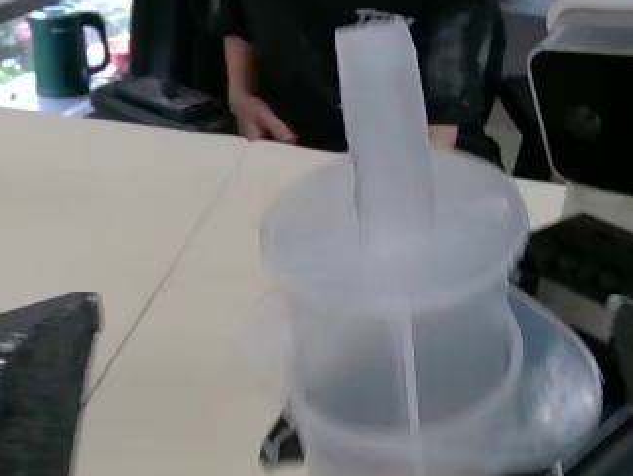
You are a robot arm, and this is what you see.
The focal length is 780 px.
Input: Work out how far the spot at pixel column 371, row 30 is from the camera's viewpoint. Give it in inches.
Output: 4.3
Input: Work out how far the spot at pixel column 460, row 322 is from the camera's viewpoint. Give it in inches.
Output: 4.4
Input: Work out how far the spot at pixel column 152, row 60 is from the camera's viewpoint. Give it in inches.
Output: 44.8
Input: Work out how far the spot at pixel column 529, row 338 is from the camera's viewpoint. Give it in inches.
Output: 5.1
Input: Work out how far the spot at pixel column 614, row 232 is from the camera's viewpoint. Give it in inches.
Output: 7.3
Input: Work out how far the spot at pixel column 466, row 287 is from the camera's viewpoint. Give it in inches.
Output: 4.3
